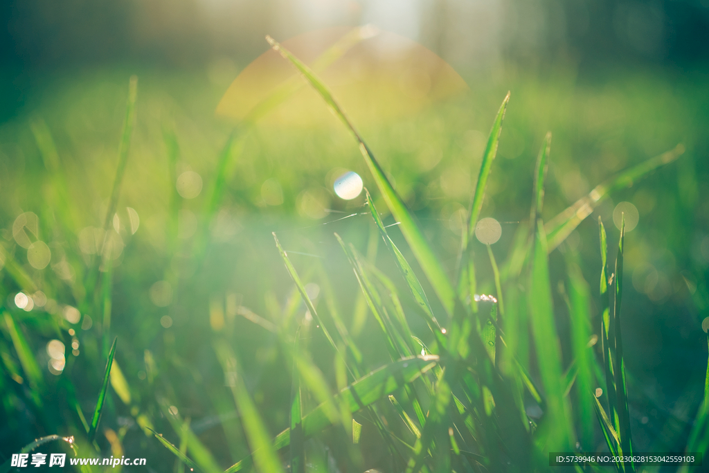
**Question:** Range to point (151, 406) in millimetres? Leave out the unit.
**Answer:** 135

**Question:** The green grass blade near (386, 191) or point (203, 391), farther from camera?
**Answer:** point (203, 391)

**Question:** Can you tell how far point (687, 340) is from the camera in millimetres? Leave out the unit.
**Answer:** 154

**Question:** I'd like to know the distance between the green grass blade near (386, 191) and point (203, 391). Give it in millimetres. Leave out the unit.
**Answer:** 87

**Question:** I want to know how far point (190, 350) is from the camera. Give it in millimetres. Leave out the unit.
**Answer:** 162

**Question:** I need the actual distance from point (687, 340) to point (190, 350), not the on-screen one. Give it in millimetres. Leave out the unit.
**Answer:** 167

